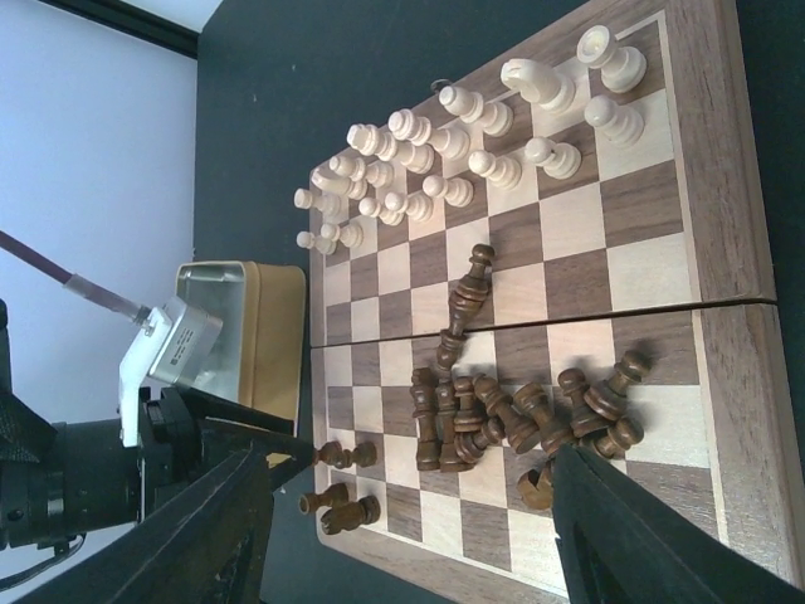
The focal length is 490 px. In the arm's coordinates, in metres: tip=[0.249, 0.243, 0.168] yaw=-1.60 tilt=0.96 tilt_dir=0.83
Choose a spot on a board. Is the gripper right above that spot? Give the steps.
Board: pixel (658, 223)
Spot straight below the gripper: (672, 417)
Gap right in the picture ≈ 0.000 m
Gap up in the picture ≈ 0.075 m
Picture right, in the arm's axes = (cos(yaw), sin(yaw)) = (cos(-1.60), sin(-1.60)) = (-0.029, -1.000)
Picture up, in the arm's axes = (-sin(yaw), cos(yaw)) = (1.000, -0.029)
Move = gap right * picture right + gap up * picture up = 0.000 * (-0.029, -1.000) + 0.075 * (1.000, -0.029) = (0.075, -0.002) m
Goal = tip + move = (0.249, 0.243) + (0.075, -0.002) = (0.324, 0.241) m
Distance to move = sqrt(0.075^2 + (-0.002)^2) = 0.075 m
Lined up (within 0.02 m)? 0.075 >= 0.02, so no
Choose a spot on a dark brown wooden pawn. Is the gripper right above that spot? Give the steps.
Dark brown wooden pawn: pixel (521, 430)
Spot straight below the gripper: (672, 417)
Gap right in the picture ≈ -0.059 m
Gap up in the picture ≈ -0.010 m
Picture right, in the arm's axes = (cos(yaw), sin(yaw)) = (cos(-1.60), sin(-1.60)) = (-0.029, -1.000)
Picture up, in the arm's axes = (-sin(yaw), cos(yaw)) = (1.000, -0.029)
Move = gap right * picture right + gap up * picture up = -0.059 * (-0.029, -1.000) + (-0.010) * (1.000, -0.029) = (-0.008, 0.059) m
Goal = tip + move = (0.249, 0.243) + (-0.008, 0.059) = (0.241, 0.302) m
Distance to move = sqrt((-0.008)^2 + 0.059^2) = 0.060 m
Lined up (within 0.02 m)? 0.060 >= 0.02, so no
